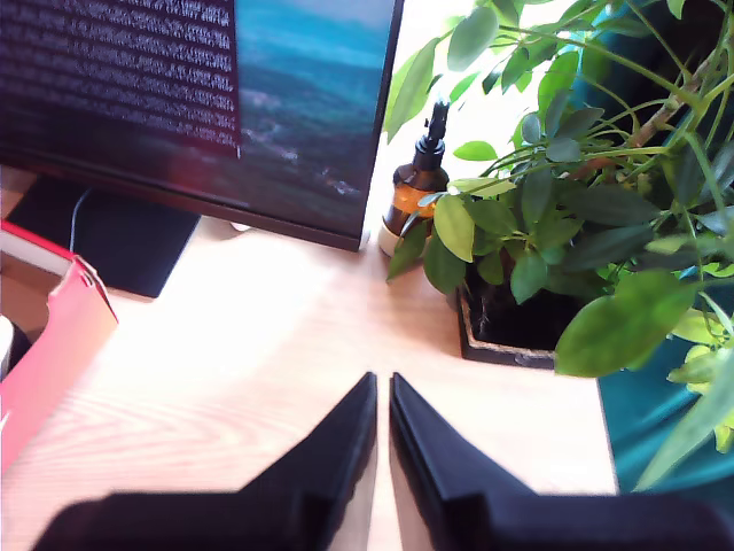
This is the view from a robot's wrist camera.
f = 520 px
Please report the distance between the lens and the shoebox located at column 52, row 332. -> 400 mm
Farther one, the spot at column 163, row 479 or the spot at column 434, row 473? -> The spot at column 163, row 479
what depth is the spot at column 508, row 380 at -> 527 mm
depth of the spot at column 410, row 62 -> 382 mm
how far away is the spot at column 463, row 164 from the camera in this shot -> 529 mm
